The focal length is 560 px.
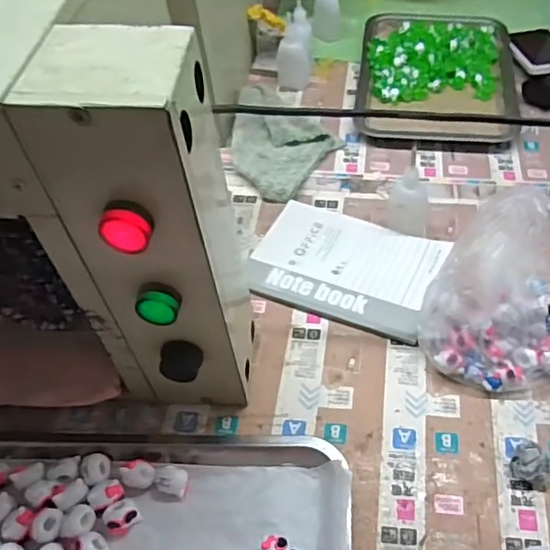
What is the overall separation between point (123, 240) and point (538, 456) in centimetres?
34.7

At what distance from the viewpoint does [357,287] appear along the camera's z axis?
567 mm

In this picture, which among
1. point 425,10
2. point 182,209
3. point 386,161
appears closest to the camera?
point 182,209

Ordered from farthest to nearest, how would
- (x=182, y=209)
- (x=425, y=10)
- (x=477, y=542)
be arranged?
(x=425, y=10)
(x=477, y=542)
(x=182, y=209)

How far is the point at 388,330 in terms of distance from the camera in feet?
1.713

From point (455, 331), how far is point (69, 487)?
0.352 metres

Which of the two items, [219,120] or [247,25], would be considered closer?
[219,120]

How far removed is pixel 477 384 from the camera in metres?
0.475

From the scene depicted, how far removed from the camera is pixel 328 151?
0.719 m

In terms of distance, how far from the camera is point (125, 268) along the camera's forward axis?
38.1cm

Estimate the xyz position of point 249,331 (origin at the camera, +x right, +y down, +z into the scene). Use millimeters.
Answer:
(-21, 54, 509)

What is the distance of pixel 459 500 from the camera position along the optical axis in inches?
16.13

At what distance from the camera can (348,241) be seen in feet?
2.008

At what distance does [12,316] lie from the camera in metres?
0.562

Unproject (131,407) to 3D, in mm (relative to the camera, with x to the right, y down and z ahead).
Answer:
(-125, 120, 498)

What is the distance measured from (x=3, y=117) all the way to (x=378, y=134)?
0.514 m

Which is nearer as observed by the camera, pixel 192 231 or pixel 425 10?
pixel 192 231

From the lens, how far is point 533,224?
477 millimetres

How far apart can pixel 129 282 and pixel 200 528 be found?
19.2cm

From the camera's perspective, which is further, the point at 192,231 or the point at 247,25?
the point at 247,25

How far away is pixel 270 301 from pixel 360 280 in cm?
9.5

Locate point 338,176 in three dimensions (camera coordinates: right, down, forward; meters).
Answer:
(0.079, -0.113, 0.695)

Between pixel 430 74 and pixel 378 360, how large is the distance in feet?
1.537
